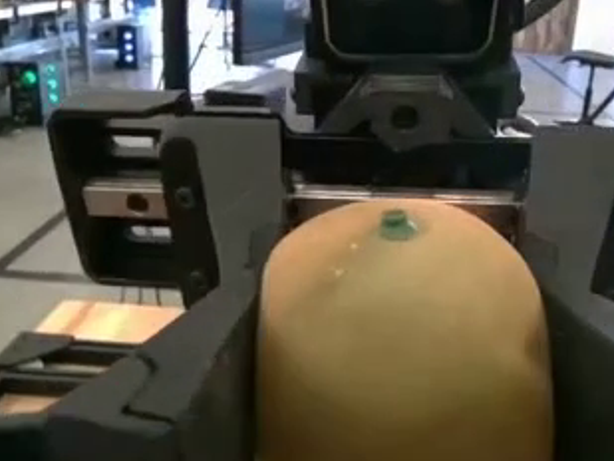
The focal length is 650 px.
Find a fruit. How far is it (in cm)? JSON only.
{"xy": [404, 354], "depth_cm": 8.4}
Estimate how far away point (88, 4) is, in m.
5.472
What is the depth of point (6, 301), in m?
2.442
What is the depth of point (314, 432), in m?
0.085
